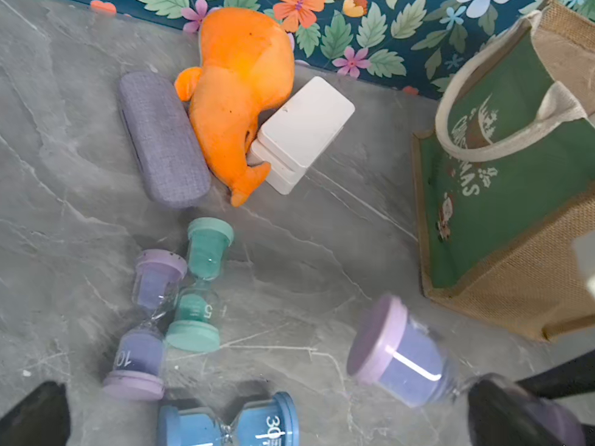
How distant is the canvas bag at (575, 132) from the gripper fingertips? Answer in inches. Return JSON.
Answer:
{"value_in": 13.9}
Measured only along the gripper's pointing direction, how far away from the fingertips is the orange plush toy? Answer in inches. Return JSON.
Answer:
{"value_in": 14.5}
To center the gripper on the orange plush toy, go left or right? Return JSON.
Answer:
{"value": "left"}
